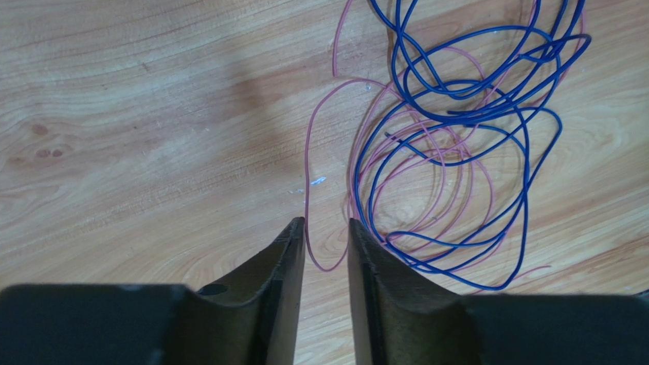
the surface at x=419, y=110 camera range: 0.166 m.
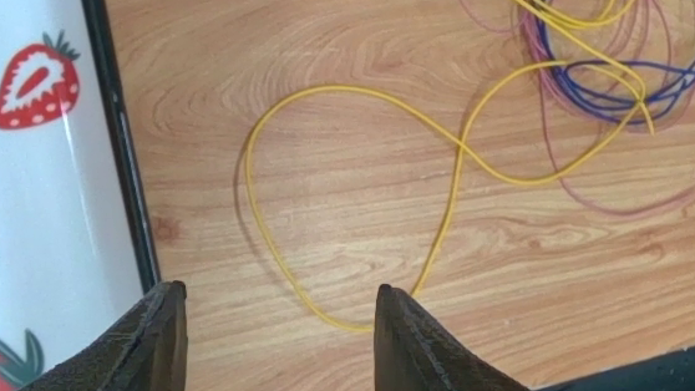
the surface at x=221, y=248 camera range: 0.356 m.
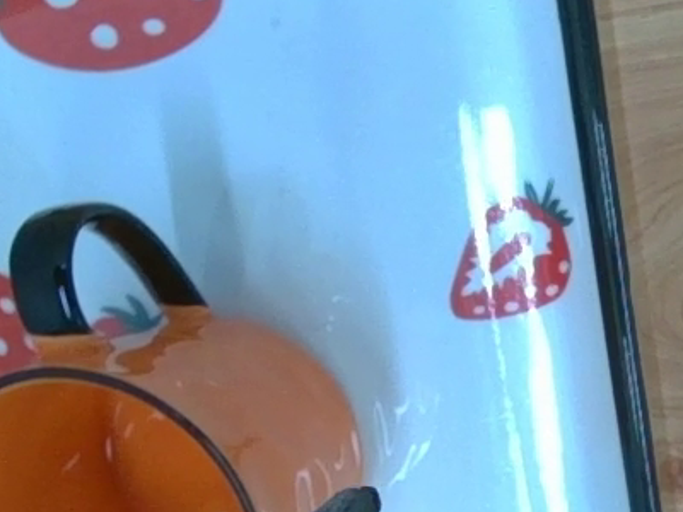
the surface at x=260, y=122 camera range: 0.323 m.
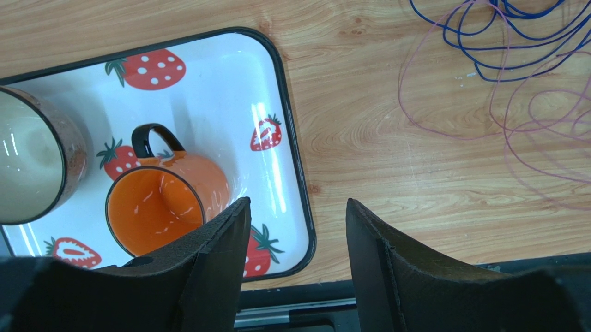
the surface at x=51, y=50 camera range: 0.314 m.
